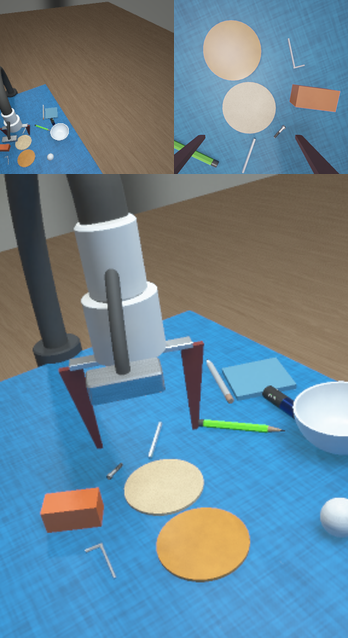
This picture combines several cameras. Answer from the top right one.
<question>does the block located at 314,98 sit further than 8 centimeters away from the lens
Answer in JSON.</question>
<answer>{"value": true}</answer>
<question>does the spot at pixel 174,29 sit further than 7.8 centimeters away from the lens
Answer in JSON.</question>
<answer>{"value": true}</answer>
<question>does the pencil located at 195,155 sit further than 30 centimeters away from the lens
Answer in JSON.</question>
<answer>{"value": false}</answer>
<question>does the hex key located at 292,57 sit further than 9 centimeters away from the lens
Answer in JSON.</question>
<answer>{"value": true}</answer>
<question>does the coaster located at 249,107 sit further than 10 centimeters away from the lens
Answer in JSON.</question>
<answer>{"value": true}</answer>
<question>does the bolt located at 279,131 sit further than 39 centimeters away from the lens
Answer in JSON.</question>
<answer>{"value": false}</answer>
